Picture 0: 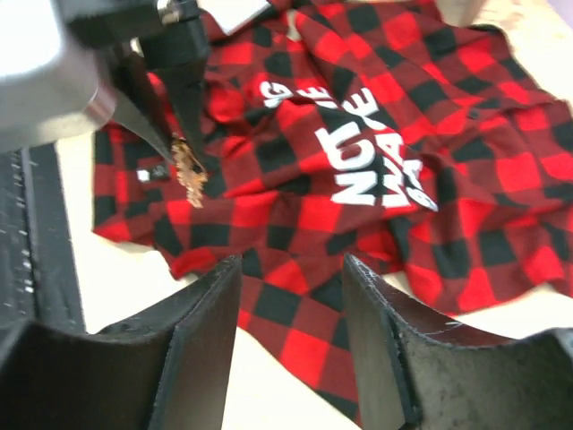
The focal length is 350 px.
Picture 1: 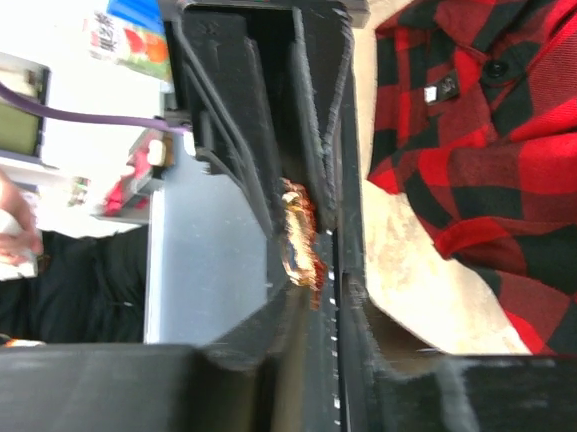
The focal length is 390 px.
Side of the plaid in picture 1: right.
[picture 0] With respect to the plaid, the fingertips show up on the left side of the frame.
